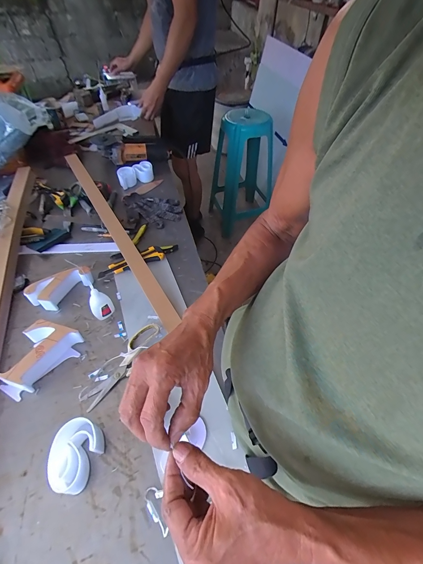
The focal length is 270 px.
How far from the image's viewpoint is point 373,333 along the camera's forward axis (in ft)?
0.704

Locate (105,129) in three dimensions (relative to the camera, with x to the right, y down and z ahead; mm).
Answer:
(-455, -657, 1164)

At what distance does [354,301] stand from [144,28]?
6.036ft

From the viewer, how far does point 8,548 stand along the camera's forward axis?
0.365 m

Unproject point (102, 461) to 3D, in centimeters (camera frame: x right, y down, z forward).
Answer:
(-17.3, 28.5, 42.8)

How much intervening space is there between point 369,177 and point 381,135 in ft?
0.093

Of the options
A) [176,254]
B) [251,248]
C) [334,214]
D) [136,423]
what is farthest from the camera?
[176,254]

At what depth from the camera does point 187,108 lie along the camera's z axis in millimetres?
1278

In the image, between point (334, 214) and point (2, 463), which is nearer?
point (334, 214)

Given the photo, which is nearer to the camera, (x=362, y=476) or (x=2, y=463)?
(x=362, y=476)

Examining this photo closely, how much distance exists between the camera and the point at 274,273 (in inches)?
15.04

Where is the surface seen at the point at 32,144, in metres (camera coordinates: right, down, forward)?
(-0.617, -0.472, 0.928)

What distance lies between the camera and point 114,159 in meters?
0.996

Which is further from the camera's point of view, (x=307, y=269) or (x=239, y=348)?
(x=239, y=348)

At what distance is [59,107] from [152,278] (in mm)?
1018

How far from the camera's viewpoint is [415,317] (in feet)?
0.590

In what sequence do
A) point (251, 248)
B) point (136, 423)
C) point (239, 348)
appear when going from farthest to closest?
point (251, 248)
point (239, 348)
point (136, 423)

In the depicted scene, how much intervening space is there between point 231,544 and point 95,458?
0.316 meters

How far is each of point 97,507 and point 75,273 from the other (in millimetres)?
441

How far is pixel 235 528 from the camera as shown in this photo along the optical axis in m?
0.208

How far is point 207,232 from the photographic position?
6.353 ft

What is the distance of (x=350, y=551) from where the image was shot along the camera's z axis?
208 mm

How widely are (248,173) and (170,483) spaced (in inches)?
79.13
